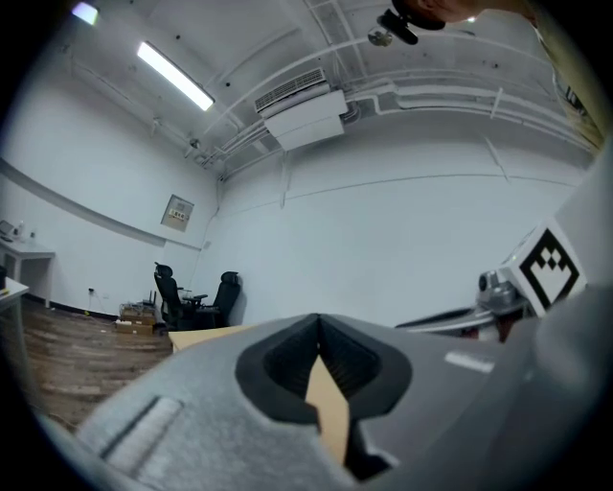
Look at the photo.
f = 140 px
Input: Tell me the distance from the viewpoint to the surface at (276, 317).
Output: roughly 1.3 metres
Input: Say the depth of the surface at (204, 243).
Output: roughly 2.3 metres
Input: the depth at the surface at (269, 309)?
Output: roughly 1.4 metres
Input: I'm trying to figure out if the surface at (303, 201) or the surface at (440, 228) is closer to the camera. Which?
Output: the surface at (440, 228)
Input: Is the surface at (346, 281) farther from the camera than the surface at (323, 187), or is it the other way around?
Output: the surface at (323, 187)
